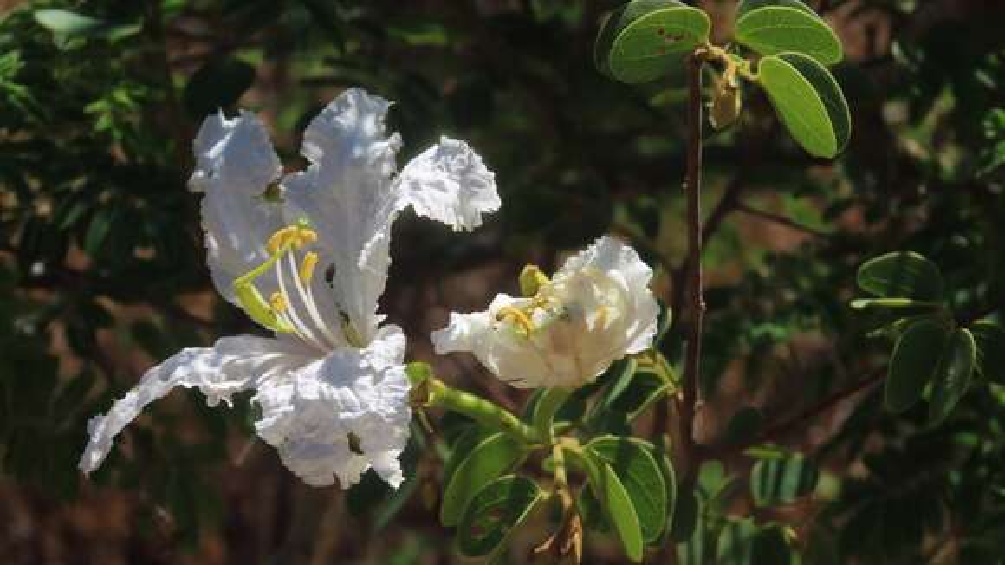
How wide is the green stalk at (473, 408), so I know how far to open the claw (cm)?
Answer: 0.4 cm.
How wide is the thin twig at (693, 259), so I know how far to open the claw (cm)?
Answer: 0.3 cm.
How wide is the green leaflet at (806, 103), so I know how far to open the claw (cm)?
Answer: 1.2 cm.
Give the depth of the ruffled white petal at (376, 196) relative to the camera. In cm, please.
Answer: 48.4 cm.
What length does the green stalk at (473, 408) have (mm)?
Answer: 28 mm.
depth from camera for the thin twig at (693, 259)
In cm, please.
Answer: 45.1 cm.
